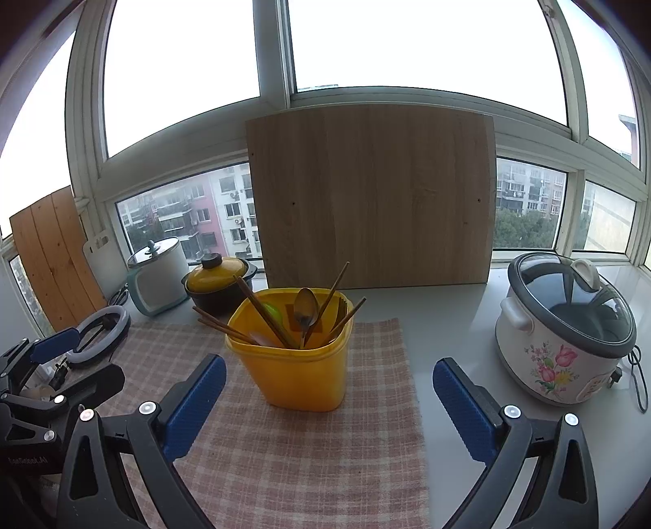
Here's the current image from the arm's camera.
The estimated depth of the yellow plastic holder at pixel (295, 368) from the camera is 10 inches.
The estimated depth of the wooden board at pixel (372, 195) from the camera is 19 inches.
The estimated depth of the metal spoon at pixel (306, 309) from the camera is 13 inches.
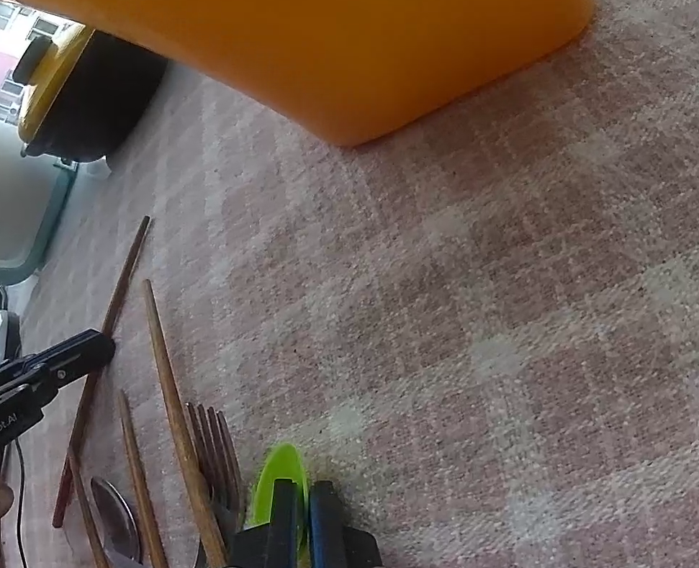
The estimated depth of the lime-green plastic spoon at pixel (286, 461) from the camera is 5 inches.
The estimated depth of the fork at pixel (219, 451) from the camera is 6 inches.
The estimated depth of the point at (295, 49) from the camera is 4 inches.
